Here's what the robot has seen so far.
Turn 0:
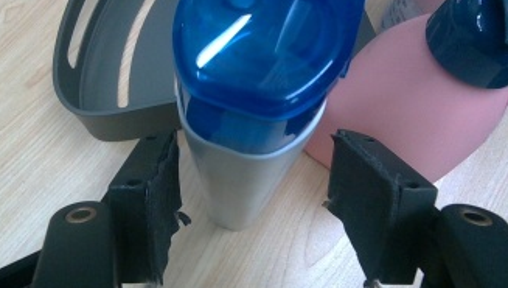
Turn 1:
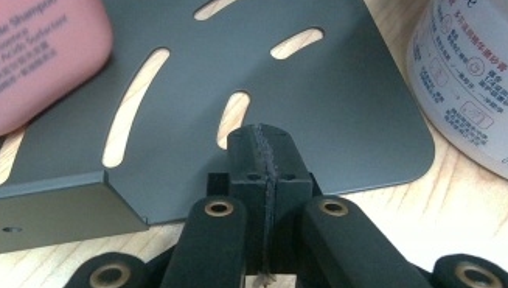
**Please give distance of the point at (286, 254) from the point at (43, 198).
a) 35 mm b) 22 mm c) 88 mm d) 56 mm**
d

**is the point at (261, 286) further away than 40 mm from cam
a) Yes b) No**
a

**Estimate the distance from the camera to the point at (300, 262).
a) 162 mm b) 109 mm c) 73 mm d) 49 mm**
c

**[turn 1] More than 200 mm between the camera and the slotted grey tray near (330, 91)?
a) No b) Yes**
a

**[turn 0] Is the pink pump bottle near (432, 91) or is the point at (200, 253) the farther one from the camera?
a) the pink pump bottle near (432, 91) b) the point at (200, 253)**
b

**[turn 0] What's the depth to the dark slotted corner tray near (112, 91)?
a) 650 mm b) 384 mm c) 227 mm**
c

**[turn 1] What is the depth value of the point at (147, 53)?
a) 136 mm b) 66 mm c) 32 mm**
a

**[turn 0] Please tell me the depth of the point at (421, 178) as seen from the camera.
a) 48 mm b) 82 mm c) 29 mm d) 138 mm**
b

